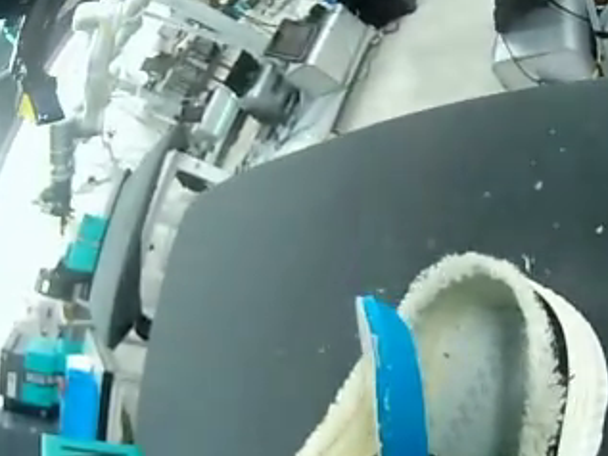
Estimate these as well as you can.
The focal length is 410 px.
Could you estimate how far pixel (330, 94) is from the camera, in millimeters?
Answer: 1902 millimeters.
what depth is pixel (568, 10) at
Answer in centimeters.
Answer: 69.0 centimeters.
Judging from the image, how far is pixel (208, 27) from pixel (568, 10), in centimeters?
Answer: 166.7 centimeters.
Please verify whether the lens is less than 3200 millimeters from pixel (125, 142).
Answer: No.
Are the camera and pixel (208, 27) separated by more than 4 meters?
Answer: No.
